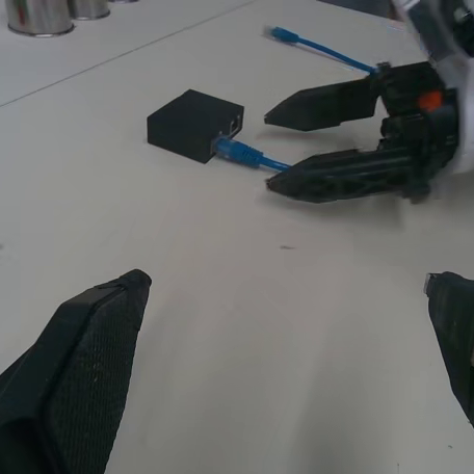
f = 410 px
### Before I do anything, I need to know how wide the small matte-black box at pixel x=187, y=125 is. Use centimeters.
Around 5.0 cm across.

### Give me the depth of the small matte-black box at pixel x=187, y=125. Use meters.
Approximately 0.257 m.

